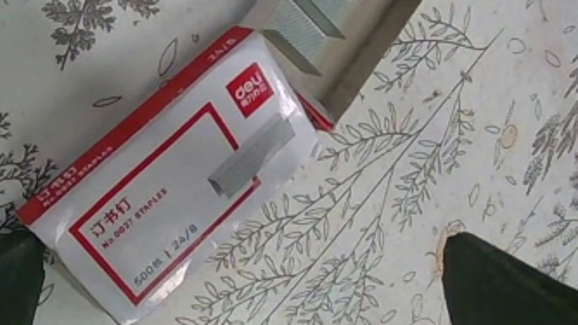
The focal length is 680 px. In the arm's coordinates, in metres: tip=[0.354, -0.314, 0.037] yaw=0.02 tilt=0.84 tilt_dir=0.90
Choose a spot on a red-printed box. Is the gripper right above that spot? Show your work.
Red-printed box: pixel (163, 189)
Spot straight below the gripper: (196, 222)
Error right in the image ≈ -0.009 m
Error up in the image ≈ 0.010 m
Image right, in the arm's axes = (cos(yaw), sin(yaw)) = (cos(0.02), sin(0.02)) = (1.000, 0.020)
Image up, in the arm's axes = (-sin(yaw), cos(yaw)) = (-0.020, 1.000)
Move = error right × image right + error up × image up = -0.009 × (1.000, 0.020) + 0.010 × (-0.020, 1.000) = (-0.009, 0.010) m
Target = tip + move = (0.354, -0.314) + (-0.009, 0.010) = (0.345, -0.304) m
Distance to move = √((-0.009)² + 0.010²) = 0.013 m
Lined up (within 0.02 m)? 0.013 < 0.02, so yes
